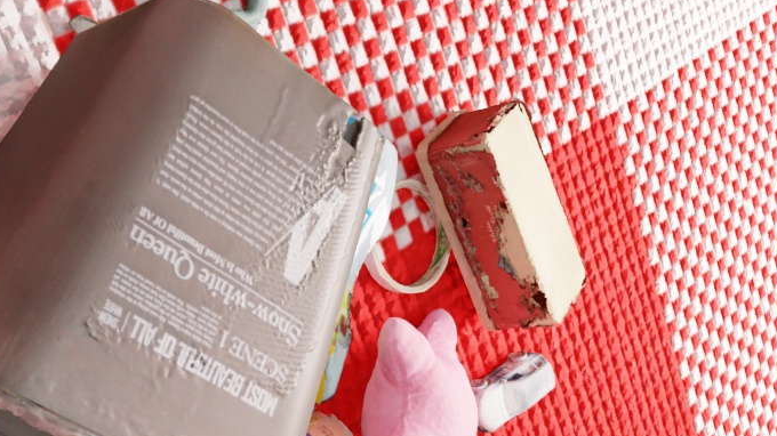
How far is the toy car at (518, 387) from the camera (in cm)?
85.0
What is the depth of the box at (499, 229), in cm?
80.7
